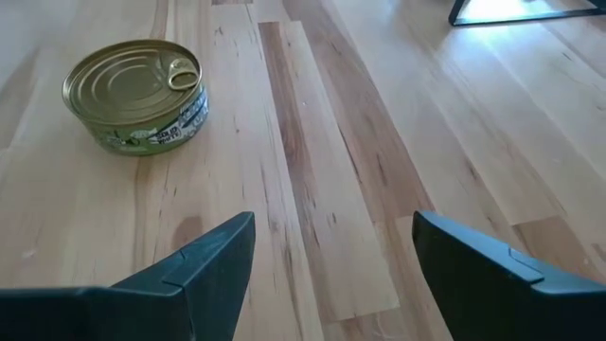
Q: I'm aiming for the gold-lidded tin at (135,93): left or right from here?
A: My answer: left.
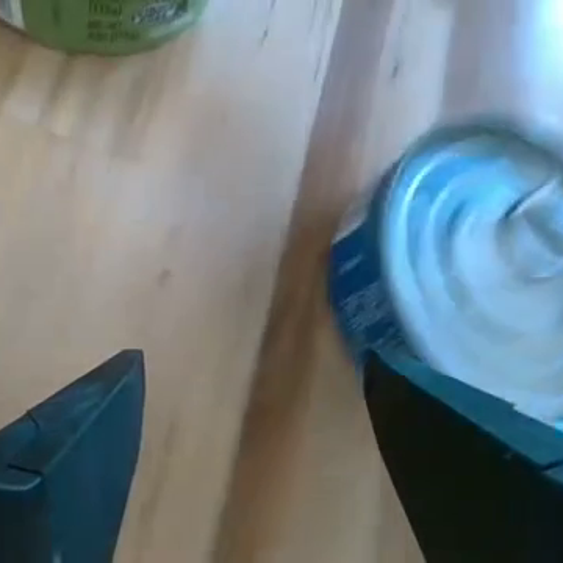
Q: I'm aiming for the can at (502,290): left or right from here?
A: My answer: right.
